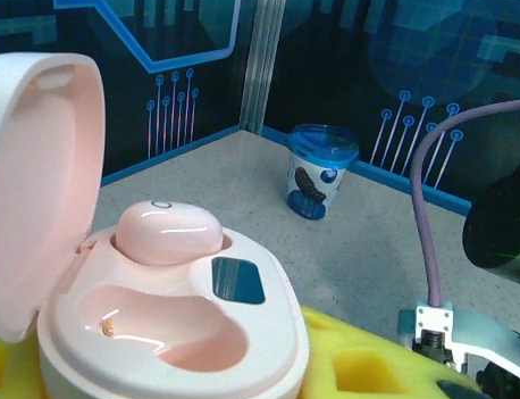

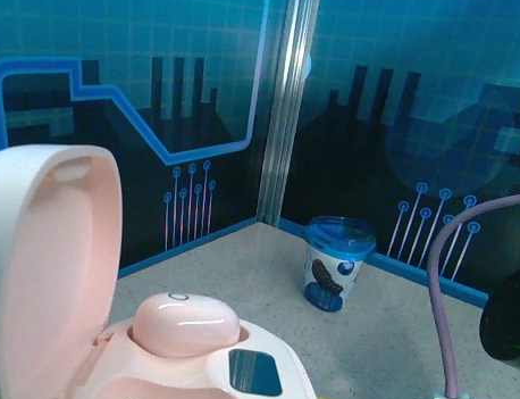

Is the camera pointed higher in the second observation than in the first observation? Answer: yes
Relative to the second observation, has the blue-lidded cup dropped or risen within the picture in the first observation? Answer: risen
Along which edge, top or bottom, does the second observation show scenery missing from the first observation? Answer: top
